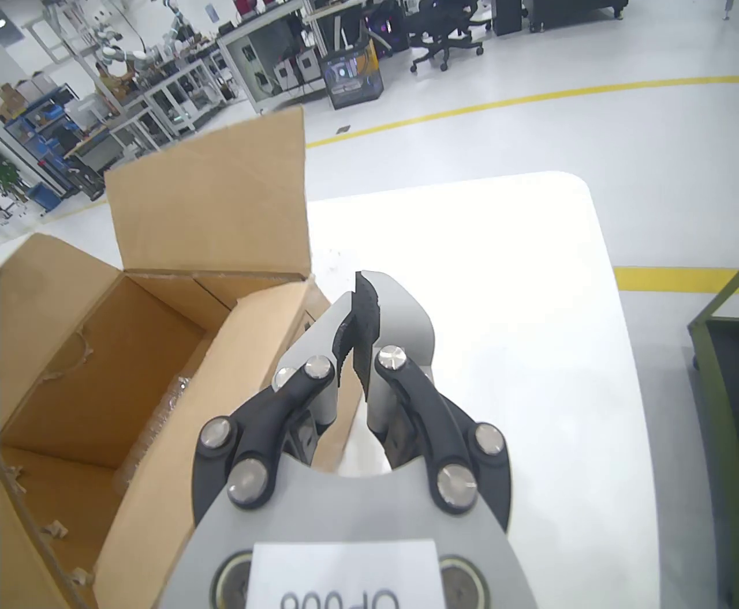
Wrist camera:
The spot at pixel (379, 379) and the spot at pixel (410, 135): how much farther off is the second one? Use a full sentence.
Seen from the camera, the spot at pixel (410, 135) lies further off than the spot at pixel (379, 379) by about 1.83 m.
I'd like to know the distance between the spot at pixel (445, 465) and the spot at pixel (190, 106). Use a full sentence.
The vector from the spot at pixel (445, 465) to the spot at pixel (190, 106) has a length of 5.58 m.
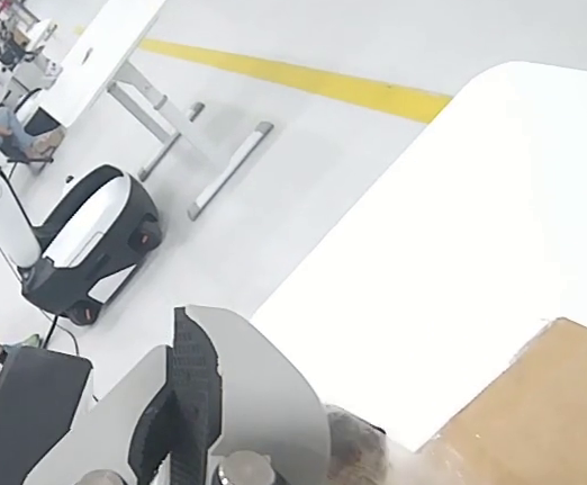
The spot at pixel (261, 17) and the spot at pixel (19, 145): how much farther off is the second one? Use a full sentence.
Seen from the camera, the spot at pixel (19, 145) lies further off than the spot at pixel (261, 17) by about 1.02 m.
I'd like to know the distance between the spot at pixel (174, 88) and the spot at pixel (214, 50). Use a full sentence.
The vector from the spot at pixel (174, 88) to the spot at pixel (214, 50) has a length of 0.30 m.
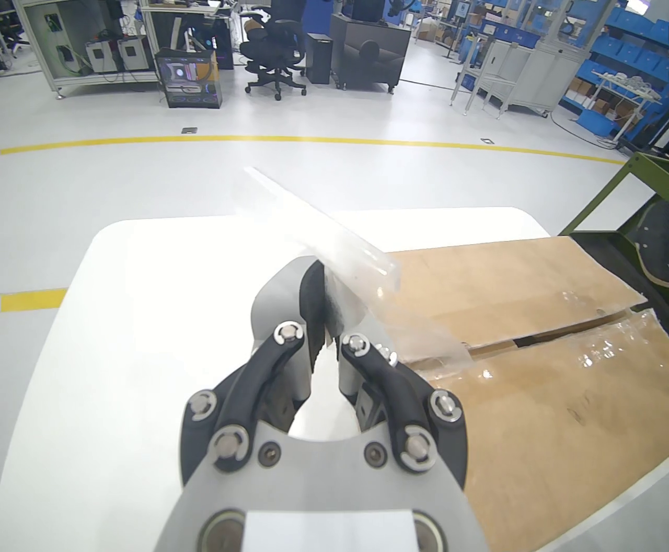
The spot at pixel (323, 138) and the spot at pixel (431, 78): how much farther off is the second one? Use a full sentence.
Seen from the camera, the spot at pixel (431, 78) lies further off than the spot at pixel (323, 138) by about 1.63 m.
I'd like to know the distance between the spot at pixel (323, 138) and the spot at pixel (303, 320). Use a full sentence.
The vector from the spot at pixel (323, 138) to the spot at pixel (303, 320) has a length of 2.37 m.
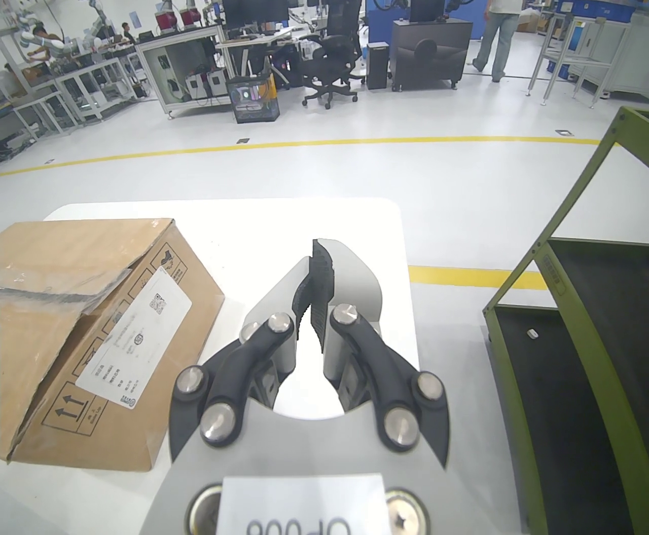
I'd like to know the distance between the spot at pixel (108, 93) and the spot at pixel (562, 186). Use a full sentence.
The vector from the spot at pixel (108, 93) to the spot at pixel (562, 186) has a length of 5.75 m.
